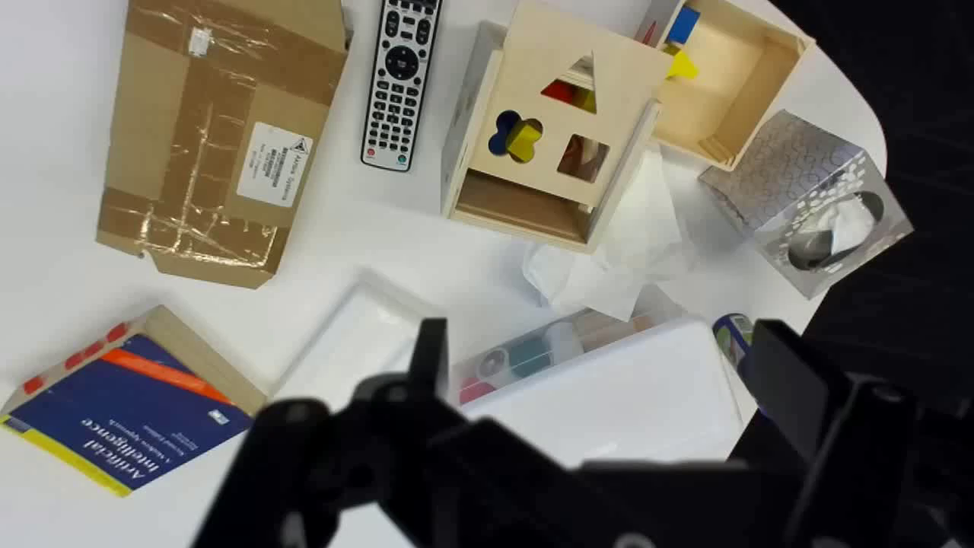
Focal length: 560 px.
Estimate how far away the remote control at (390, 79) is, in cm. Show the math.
Actual span ≈ 5.0 cm
Opposite edges: (371, 76), (425, 86)
Span in pixels = √((425 − 371)² + (86 − 76)²) = 55 px
Distance from the camera = focal length × actual span / span in pixels = 560 × 5.0 / 55 = 50.9 cm
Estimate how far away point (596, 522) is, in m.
0.072
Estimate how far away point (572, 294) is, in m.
0.641
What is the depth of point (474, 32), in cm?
52.6
